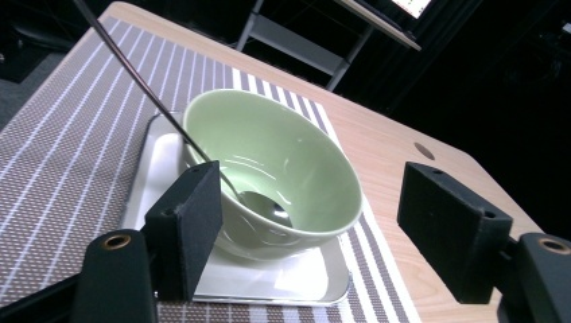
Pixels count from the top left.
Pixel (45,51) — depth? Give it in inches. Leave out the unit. 48.8
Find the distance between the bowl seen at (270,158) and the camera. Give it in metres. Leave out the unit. 0.236
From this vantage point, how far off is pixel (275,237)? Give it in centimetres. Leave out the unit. 14.3
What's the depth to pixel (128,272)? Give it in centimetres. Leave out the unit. 5.2
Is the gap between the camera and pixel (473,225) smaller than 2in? no
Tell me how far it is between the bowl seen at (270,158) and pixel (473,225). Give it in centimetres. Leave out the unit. 17.7
